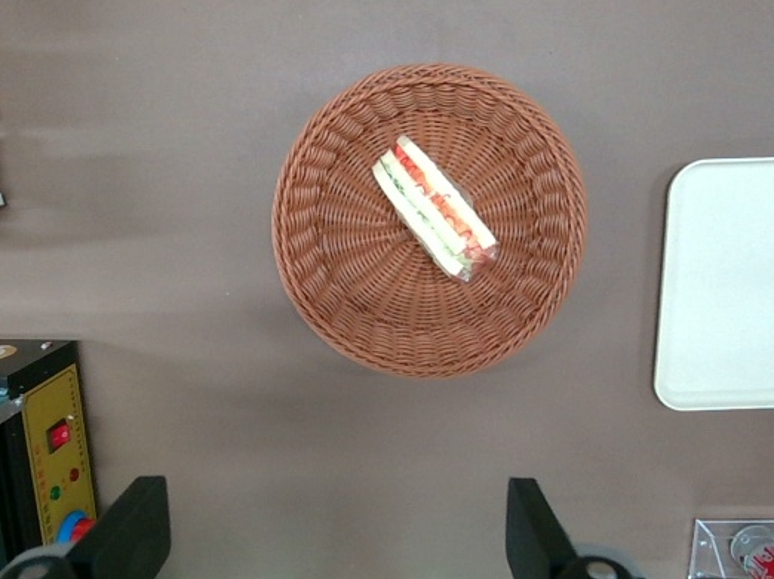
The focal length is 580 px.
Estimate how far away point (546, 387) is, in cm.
62.8
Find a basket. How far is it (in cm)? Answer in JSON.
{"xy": [359, 279], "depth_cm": 59.3}
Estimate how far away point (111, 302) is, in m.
0.62
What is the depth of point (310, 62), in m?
0.56
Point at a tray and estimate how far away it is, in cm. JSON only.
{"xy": [758, 283], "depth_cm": 59.6}
